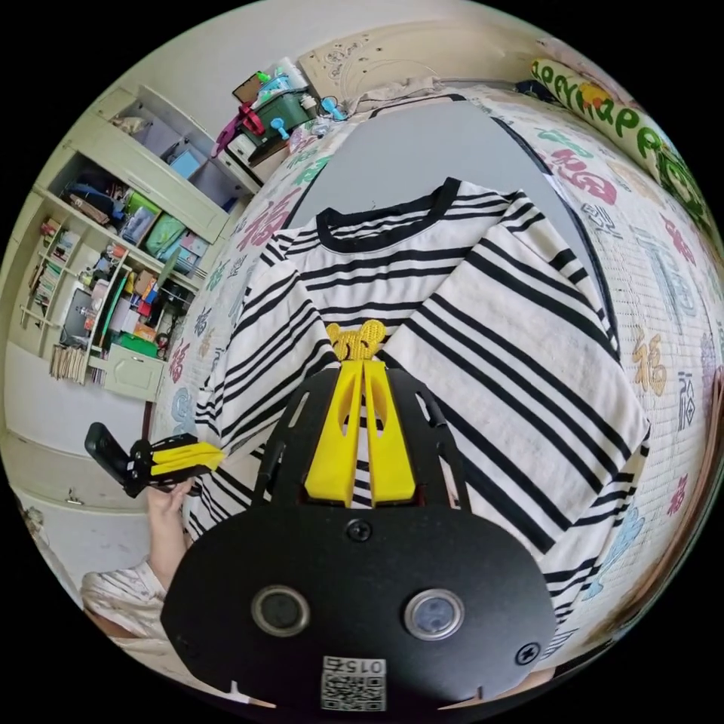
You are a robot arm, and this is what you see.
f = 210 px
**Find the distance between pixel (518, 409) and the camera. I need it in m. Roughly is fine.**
It's roughly 0.14 meters from the lens.

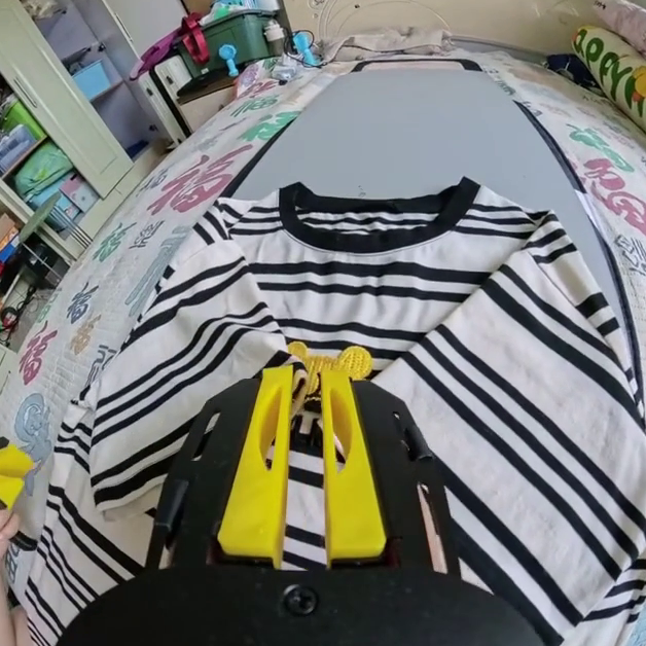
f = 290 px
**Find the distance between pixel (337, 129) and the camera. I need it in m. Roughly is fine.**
It's roughly 0.49 meters from the lens.

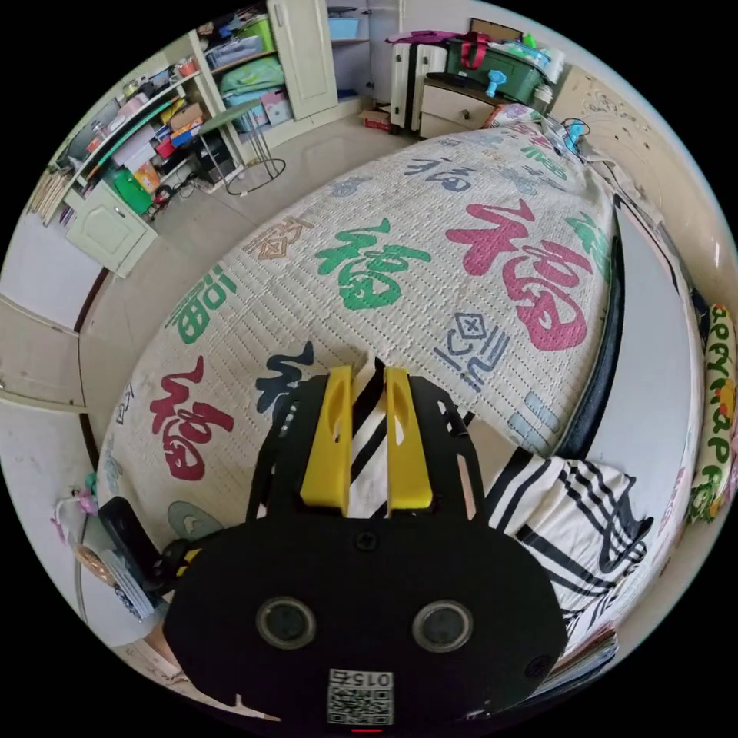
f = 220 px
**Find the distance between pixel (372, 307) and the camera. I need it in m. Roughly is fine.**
It's roughly 0.19 meters from the lens.

